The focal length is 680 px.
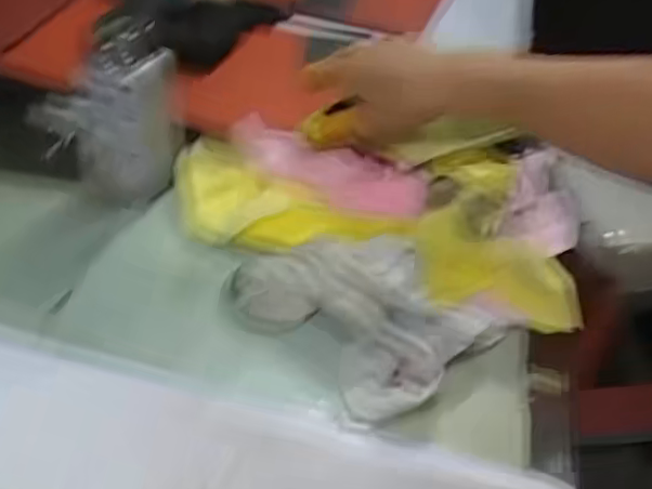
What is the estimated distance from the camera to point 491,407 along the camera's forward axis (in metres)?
0.400

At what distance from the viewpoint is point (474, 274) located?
0.459m

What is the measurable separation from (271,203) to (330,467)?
0.212 meters

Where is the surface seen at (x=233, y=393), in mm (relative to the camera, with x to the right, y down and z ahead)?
(-53, 85, 388)

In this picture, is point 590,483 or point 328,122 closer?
point 328,122

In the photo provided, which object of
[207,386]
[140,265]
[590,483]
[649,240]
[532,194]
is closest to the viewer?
[207,386]

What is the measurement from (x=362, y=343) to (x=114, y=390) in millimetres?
146

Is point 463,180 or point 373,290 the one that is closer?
point 373,290

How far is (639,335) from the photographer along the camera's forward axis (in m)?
1.045

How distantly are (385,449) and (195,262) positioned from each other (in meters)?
0.195

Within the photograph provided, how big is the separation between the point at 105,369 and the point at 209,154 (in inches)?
8.66

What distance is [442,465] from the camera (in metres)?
0.366

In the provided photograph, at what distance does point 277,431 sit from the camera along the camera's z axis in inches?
14.69

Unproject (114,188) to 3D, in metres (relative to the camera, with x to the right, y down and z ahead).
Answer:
(-0.161, -0.043, 0.516)

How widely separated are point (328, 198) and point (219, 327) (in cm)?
13.4

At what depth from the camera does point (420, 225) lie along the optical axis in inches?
18.81

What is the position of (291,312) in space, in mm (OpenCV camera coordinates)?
(-22, 43, 429)

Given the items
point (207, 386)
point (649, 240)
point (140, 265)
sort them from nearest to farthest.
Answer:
1. point (207, 386)
2. point (140, 265)
3. point (649, 240)

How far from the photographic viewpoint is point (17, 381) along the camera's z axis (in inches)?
14.90

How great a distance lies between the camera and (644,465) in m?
1.170

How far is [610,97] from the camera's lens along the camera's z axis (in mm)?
423

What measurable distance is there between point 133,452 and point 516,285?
26.8 centimetres

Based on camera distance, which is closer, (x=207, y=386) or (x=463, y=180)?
(x=207, y=386)
